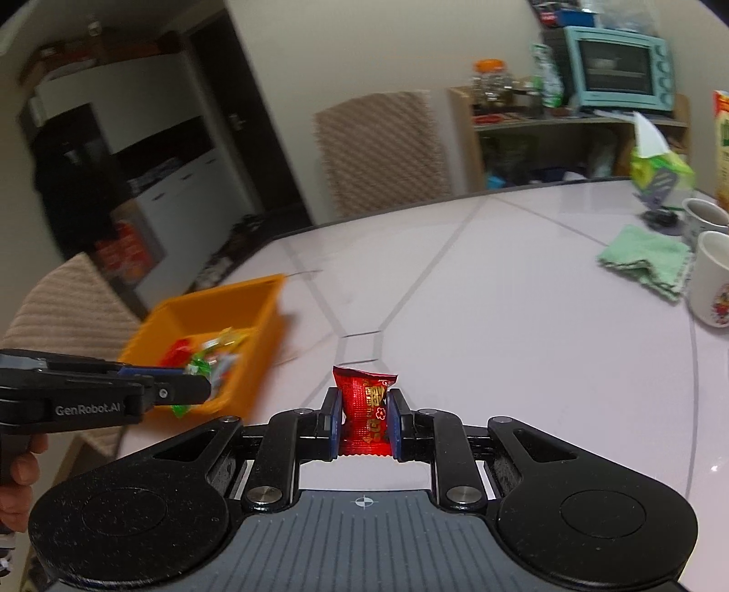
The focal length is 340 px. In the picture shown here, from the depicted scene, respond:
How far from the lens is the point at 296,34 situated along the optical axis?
1.019 m

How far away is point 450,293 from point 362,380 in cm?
29.7

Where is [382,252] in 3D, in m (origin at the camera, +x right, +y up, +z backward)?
(0.028, 0.100, -0.544)

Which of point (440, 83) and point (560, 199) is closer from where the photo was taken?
point (560, 199)

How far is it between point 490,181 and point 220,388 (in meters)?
1.051

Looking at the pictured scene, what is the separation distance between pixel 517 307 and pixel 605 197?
1.200 ft

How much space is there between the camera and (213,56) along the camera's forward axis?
7.316ft

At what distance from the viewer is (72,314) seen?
0.729 m

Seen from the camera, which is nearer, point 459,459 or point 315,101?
point 459,459

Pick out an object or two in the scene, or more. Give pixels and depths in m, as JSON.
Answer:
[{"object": "red snack packet", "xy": [367, 412], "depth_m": 0.136}, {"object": "orange bin", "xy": [255, 296], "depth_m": 0.457}]

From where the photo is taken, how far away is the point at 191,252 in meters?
2.383

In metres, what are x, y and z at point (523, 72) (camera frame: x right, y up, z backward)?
(0.626, 0.961, -0.983)

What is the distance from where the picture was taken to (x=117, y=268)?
1.937m

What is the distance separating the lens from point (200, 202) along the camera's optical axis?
2495 mm

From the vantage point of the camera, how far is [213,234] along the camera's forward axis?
104.59 inches

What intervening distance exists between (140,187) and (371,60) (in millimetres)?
1912

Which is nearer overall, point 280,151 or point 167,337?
point 167,337

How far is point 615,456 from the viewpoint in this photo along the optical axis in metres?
0.204
